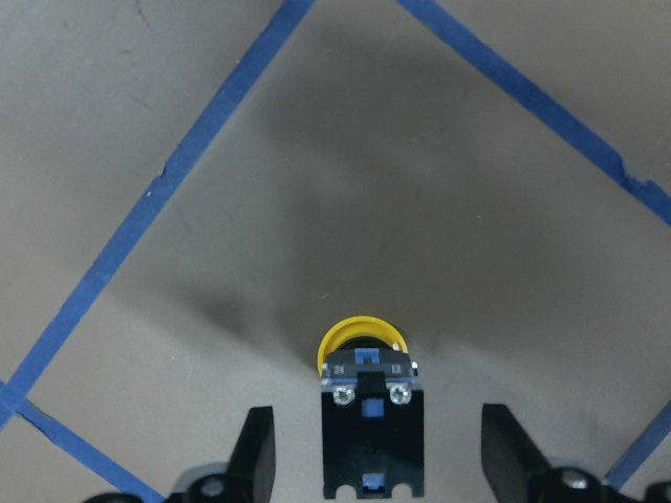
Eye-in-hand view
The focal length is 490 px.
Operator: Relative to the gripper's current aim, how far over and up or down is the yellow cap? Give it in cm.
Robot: Left 0.6 centimeters / up 2.0 centimeters
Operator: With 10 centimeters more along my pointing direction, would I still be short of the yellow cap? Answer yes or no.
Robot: No
